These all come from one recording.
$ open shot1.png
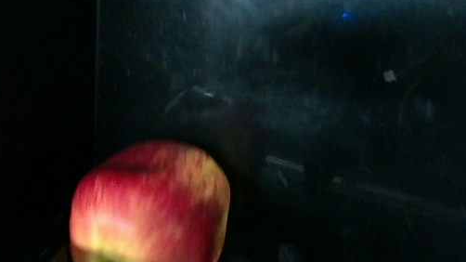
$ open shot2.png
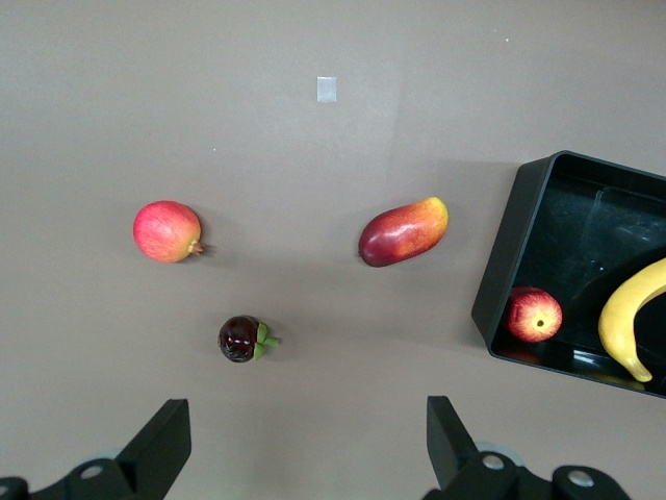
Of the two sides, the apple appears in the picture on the right.
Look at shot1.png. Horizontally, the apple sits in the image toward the left.
